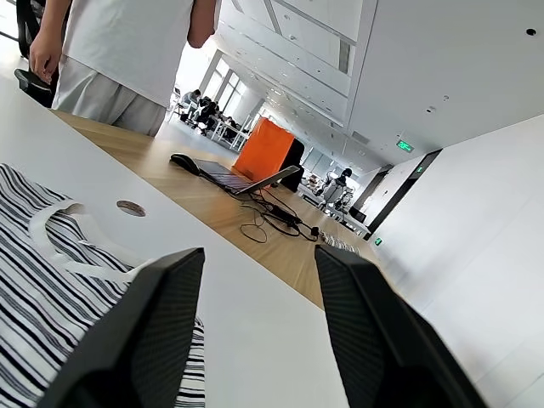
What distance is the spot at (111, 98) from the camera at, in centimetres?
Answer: It's about 85.1 cm away.
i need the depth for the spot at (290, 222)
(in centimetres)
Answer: Roughly 82.4 cm.
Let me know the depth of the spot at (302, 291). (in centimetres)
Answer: It's roughly 48.4 cm from the lens.
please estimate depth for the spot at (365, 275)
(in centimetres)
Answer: About 6.9 cm.
